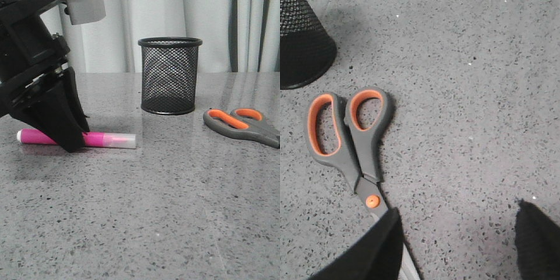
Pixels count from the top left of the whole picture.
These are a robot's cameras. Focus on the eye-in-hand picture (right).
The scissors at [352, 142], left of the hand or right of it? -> Looks like left.
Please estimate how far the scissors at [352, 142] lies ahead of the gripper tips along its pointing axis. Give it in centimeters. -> The scissors at [352, 142]: 15.1 centimeters.
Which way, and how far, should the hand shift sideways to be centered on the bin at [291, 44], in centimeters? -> Probably 15.4 centimeters to the left.
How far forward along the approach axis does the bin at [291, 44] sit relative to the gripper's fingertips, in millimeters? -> Looks like 205 millimeters.
